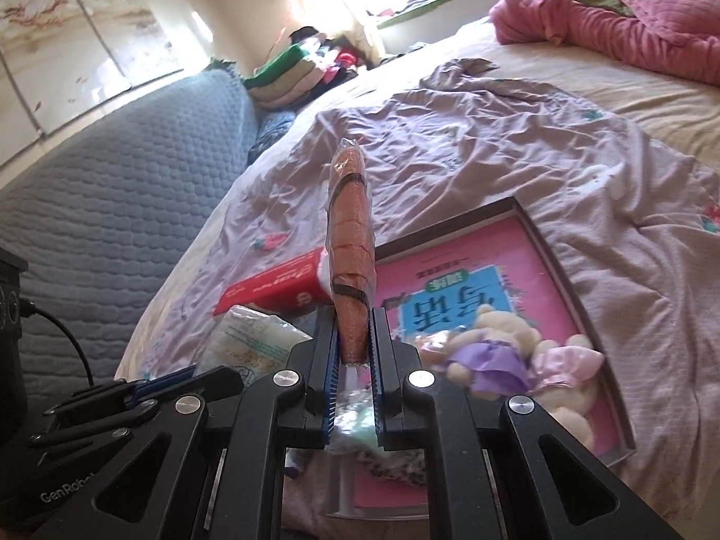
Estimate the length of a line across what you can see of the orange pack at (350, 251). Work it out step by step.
True size: about 1.8 cm
Edge pixels: (326, 253), (374, 250)
Size in pixels = sqrt((374 - 326)^2 + (253 - 250)^2) = 48 px
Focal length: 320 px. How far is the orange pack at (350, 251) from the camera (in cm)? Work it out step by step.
Distance from the camera = focal length * true size / size in pixels = 320 * 1.8 / 48 = 12.0 cm
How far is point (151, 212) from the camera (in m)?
0.880
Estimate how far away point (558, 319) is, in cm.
23.6
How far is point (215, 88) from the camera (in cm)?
152.6
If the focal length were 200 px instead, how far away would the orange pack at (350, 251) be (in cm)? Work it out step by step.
Distance from the camera = focal length * true size / size in pixels = 200 * 1.8 / 48 = 7.5 cm
